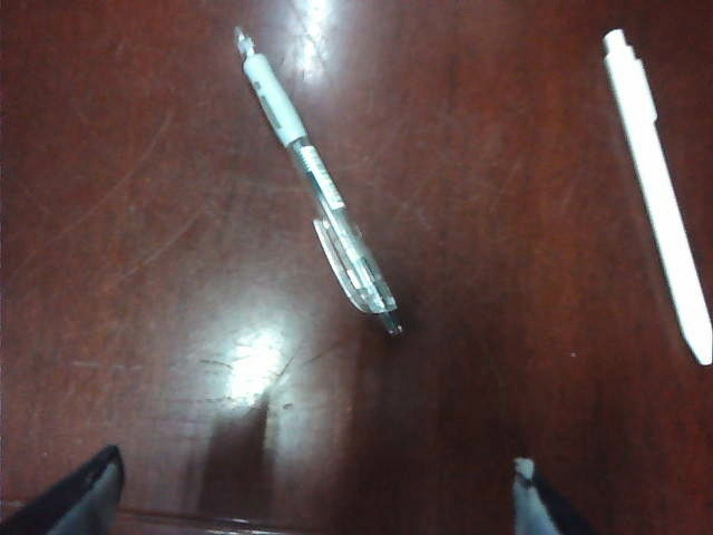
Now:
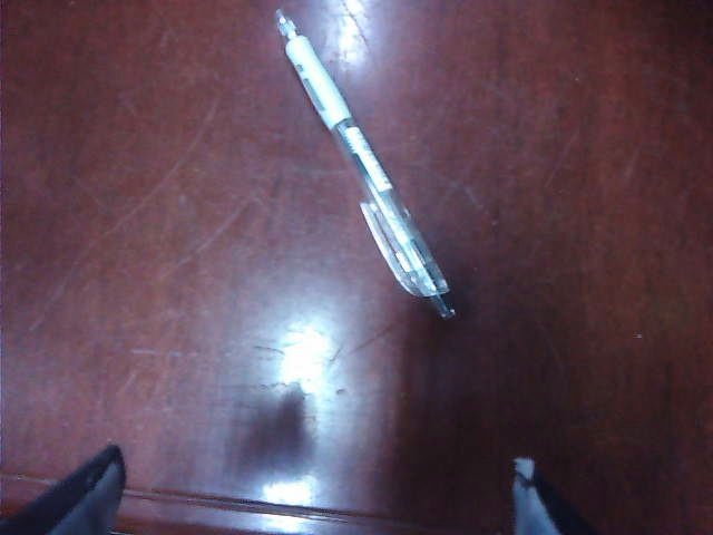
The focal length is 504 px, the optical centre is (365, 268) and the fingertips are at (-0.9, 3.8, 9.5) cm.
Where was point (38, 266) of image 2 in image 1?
out of view
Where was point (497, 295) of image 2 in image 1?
[442, 313]
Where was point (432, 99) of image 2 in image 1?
[385, 123]
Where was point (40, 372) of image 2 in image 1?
out of view
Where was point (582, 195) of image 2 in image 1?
[523, 220]
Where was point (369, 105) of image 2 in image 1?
[324, 125]
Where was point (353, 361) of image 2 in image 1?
[301, 376]
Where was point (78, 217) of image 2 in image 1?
[21, 225]
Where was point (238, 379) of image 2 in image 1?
[184, 393]
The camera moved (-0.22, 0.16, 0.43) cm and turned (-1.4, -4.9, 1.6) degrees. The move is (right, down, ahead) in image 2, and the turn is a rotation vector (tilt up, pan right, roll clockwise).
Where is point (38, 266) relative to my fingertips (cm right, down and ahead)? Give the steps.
Same point in image 1: out of view, so can't triangulate
Estimated depth ≈ 20.3 cm
Right of the camera = (x − centre x) × depth / focal length = (38 − 365) × 20.3 / 504 = -13.2 cm
Down from the camera = (y − centre y) × depth / focal length = (266 − 268) × 20.3 / 504 = -0.1 cm
From the fingertips = (right, down, depth) − fingertips = (-13.2, -0.1, 20.3) − (-0.9, 3.8, 9.5) = (-12.3, -3.9, 10.8) cm
Would the fingertips close on that exact spot? no
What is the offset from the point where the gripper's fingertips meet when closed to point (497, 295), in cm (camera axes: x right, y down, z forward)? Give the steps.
Same point in image 1: (442, 313)
Lens distortion: small
Corrected for the turn = (442, 313) rotated by (1.4, 4.9, -1.6) degrees = (488, 298)
Shift in x = 488 − 497 = -9 px, too small to triangulate
Estimated depth ≈ 19.1 cm
Right of the camera = (x − centre x) × depth / focal length = (497 − 365) × 19.1 / 504 = 5.0 cm
Down from the camera = (y − centre y) × depth / focal length = (295 − 268) × 19.1 / 504 = 1.0 cm
From the fingertips = (right, down, depth) − fingertips = (5.0, 1.0, 19.1) − (-0.9, 3.8, 9.5) = (5.9, -2.8, 9.6) cm
Would the fingertips close on that exact spot? no
